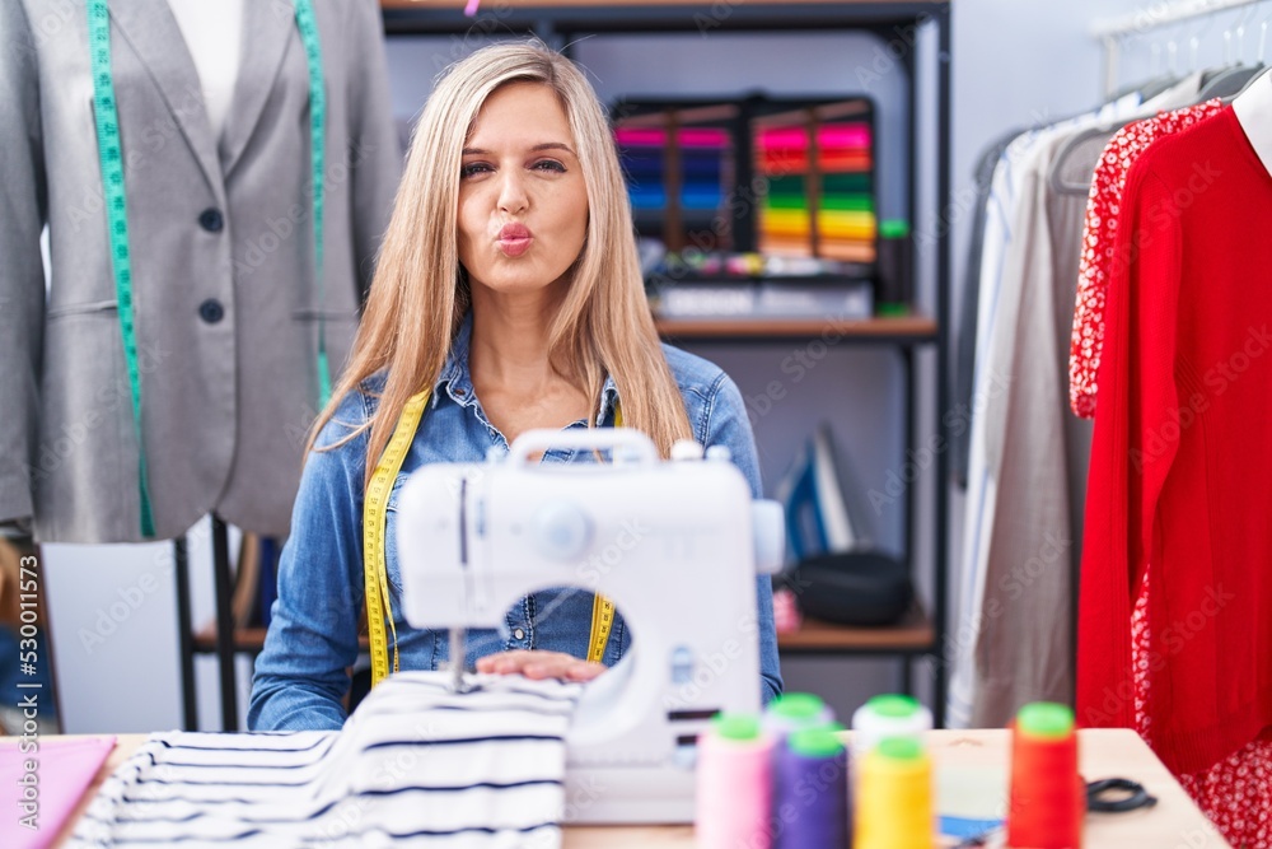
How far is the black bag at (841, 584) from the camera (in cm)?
239.6
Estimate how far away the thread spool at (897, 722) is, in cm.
90.1
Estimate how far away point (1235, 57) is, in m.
1.69
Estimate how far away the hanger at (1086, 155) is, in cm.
179.9
